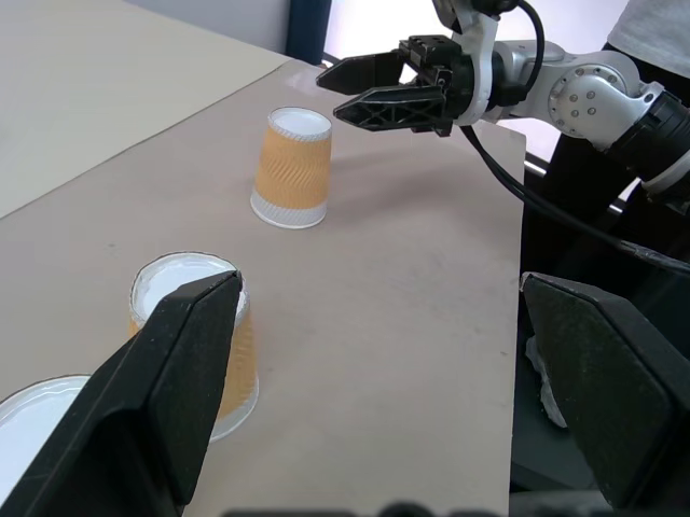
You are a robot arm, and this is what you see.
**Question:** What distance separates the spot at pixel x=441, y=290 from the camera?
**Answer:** 348 mm

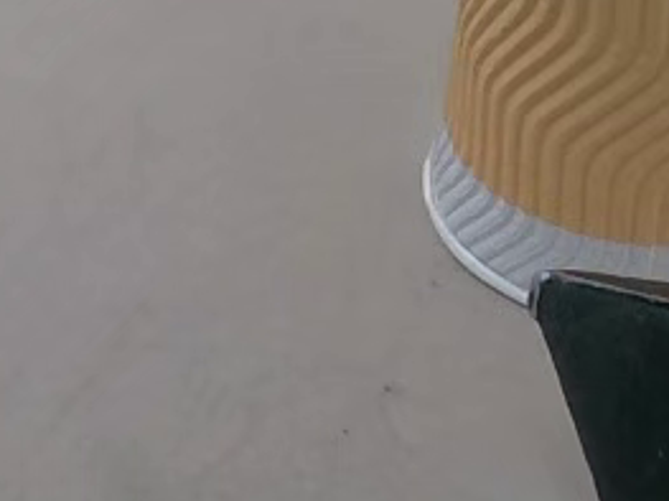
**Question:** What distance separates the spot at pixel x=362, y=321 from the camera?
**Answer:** 184 mm

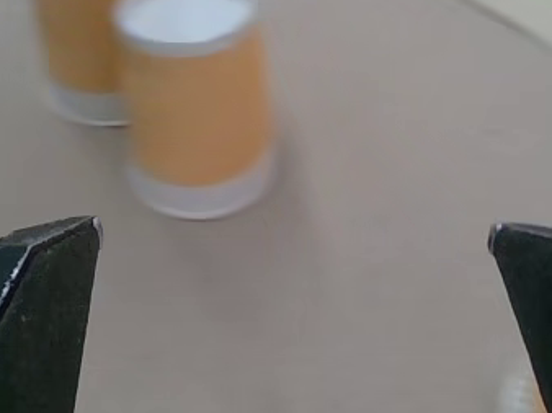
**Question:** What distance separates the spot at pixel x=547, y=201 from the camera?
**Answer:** 296 mm

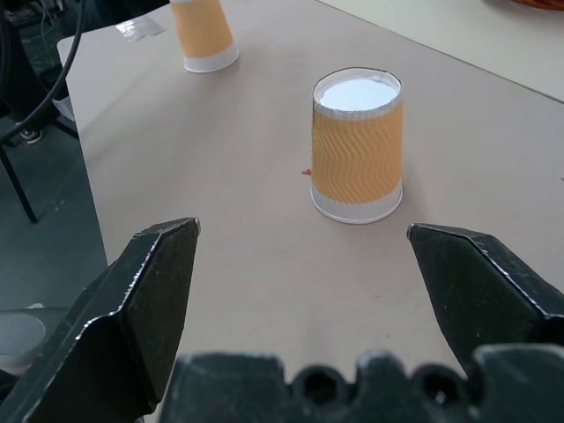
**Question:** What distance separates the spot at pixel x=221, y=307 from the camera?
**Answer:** 218 mm

